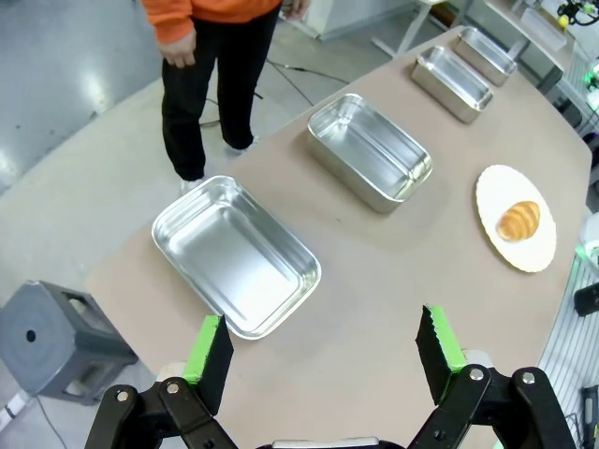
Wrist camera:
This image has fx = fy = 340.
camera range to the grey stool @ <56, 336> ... 68cm.
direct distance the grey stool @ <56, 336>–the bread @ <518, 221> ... 106cm.
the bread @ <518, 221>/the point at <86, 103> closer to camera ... The bread @ <518, 221>.
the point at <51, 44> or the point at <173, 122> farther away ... The point at <51, 44>.
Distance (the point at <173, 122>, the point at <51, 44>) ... 166cm.
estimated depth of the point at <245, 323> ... 40cm.
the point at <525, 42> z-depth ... 120cm.
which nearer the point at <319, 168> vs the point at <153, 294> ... The point at <153, 294>.
